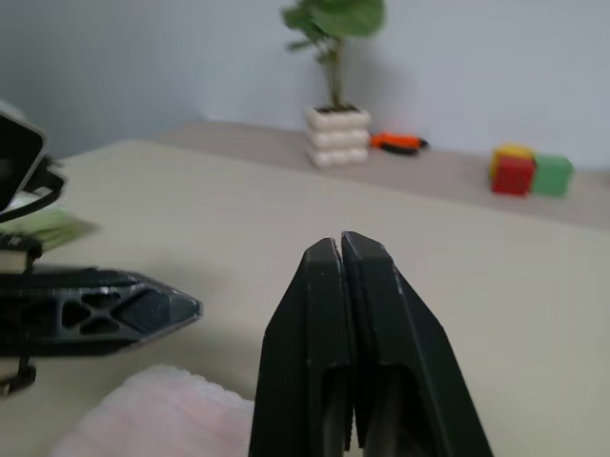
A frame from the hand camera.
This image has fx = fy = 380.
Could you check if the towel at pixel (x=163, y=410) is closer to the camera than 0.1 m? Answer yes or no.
No
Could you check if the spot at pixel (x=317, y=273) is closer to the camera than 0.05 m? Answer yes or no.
No
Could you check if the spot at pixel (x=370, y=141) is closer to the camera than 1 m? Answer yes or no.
Yes
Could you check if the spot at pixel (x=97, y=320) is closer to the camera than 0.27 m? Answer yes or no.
Yes
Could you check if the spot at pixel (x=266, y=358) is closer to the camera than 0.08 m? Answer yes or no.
Yes
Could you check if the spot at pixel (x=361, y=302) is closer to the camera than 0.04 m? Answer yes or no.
No
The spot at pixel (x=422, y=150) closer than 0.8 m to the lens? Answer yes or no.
Yes
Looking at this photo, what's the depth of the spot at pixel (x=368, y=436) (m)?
0.065
